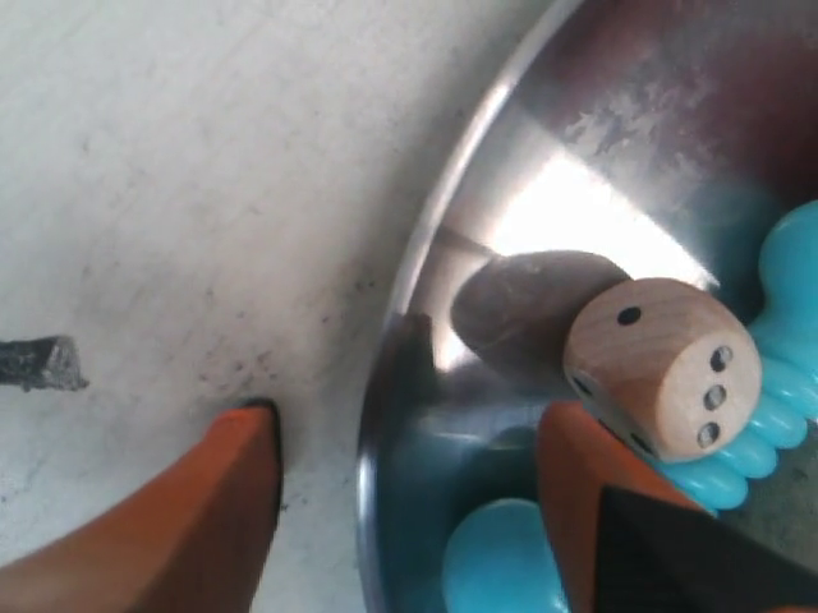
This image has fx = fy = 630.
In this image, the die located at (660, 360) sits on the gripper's right.
